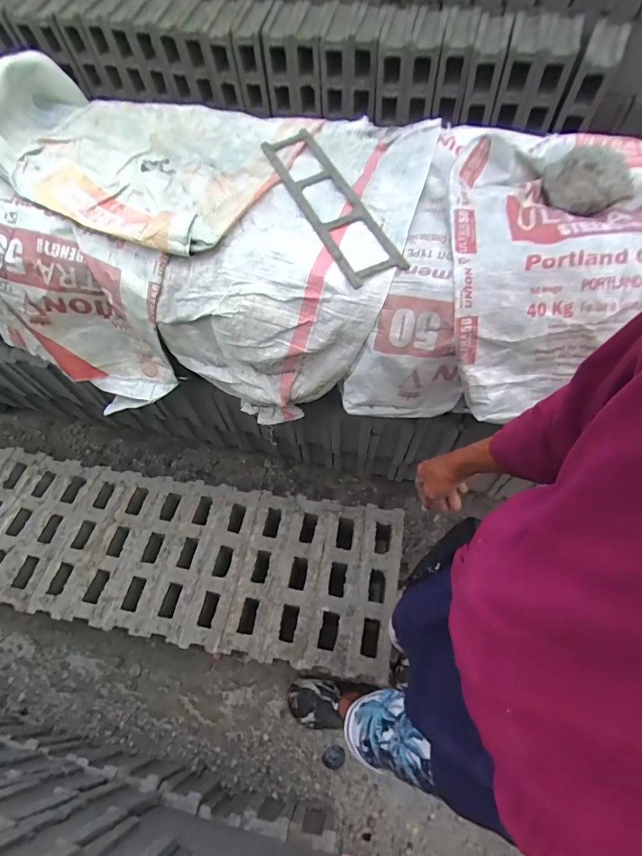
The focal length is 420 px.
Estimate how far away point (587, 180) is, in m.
0.617
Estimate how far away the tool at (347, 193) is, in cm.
67.1
